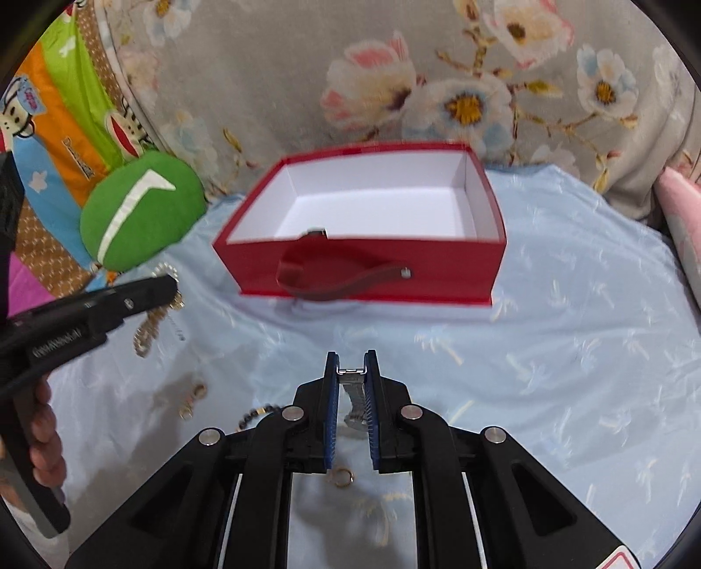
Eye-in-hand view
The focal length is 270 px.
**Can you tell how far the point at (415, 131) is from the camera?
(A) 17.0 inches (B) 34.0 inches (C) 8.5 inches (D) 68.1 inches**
A

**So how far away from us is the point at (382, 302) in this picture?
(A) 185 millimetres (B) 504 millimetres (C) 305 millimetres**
C

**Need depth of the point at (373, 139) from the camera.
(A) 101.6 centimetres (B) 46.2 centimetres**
B

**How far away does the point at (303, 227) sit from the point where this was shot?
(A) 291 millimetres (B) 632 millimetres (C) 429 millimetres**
C

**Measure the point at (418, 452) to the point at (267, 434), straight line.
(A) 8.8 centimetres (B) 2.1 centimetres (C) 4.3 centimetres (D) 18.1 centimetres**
C

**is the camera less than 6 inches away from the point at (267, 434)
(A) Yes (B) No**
A

